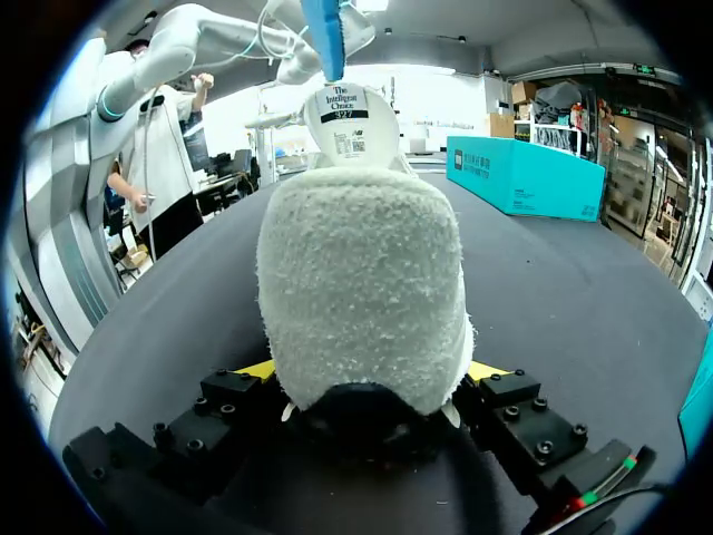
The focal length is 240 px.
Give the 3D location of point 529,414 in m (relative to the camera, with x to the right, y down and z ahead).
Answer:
(0.051, 0.045, 0.053)

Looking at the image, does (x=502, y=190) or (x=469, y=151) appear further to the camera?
(x=469, y=151)

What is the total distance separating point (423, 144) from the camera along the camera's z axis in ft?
6.28

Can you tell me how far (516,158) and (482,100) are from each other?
493.8cm

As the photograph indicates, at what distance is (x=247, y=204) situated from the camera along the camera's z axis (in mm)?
554

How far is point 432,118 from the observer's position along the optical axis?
3427 mm

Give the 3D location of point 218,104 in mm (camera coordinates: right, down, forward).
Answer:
(-2891, -3220, 2814)

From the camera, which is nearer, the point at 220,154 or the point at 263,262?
the point at 263,262

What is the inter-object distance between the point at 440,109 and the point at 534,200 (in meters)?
4.51

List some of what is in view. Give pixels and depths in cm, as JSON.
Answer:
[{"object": "shoe", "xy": [363, 280], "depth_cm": 5.6}]

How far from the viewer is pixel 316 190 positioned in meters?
0.05

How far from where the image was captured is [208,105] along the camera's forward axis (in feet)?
9.15

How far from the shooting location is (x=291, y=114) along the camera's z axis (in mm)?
1423

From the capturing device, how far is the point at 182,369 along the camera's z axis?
126 millimetres

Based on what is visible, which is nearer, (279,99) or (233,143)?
(279,99)

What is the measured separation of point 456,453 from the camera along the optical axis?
0.279 ft

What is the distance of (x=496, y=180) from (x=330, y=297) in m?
0.45

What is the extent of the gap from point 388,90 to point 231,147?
3.44m
